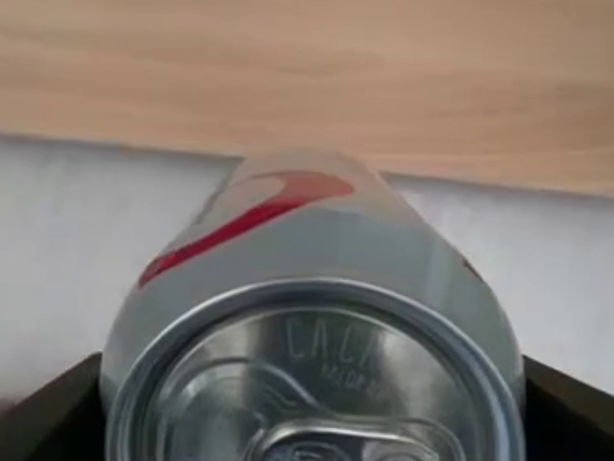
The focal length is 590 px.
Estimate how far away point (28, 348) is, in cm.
29.6
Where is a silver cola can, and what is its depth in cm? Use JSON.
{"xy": [315, 370], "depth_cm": 7.9}
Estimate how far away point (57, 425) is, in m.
0.076
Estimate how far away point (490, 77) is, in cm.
23.6
